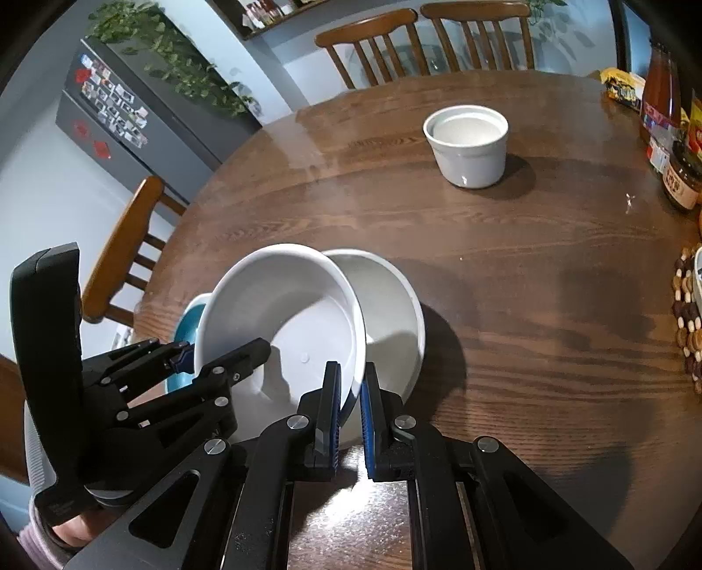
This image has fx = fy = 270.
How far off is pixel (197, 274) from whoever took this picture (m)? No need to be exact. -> approx. 0.40 m
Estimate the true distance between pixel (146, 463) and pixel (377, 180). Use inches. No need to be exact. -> approx. 13 in
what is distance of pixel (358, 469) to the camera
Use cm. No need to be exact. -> approx. 18 cm
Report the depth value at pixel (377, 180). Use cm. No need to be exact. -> approx. 30 cm
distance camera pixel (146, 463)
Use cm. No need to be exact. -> approx. 7 cm
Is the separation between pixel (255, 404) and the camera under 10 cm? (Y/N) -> N
